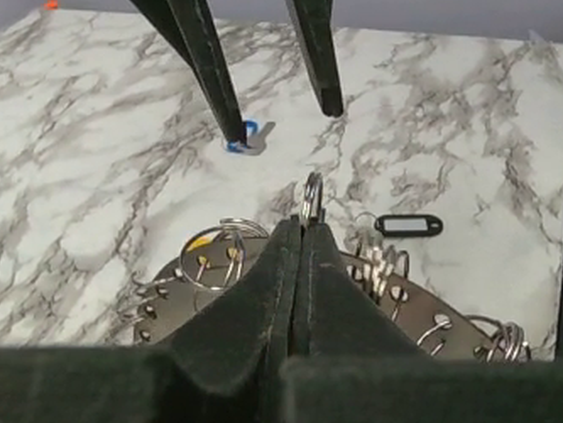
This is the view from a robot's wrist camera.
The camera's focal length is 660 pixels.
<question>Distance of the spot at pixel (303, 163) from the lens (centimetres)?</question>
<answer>approx. 54.7 cm</answer>
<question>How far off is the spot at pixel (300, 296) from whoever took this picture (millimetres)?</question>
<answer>approx. 103 mm</answer>
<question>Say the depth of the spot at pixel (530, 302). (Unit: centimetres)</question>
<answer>approx. 40.3 cm</answer>
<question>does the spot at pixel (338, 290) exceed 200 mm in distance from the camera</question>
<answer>no</answer>
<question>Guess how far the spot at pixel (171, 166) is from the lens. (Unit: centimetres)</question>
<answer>approx. 56.9 cm</answer>
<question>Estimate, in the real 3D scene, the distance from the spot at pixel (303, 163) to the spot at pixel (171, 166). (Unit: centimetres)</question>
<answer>approx. 11.3 cm</answer>
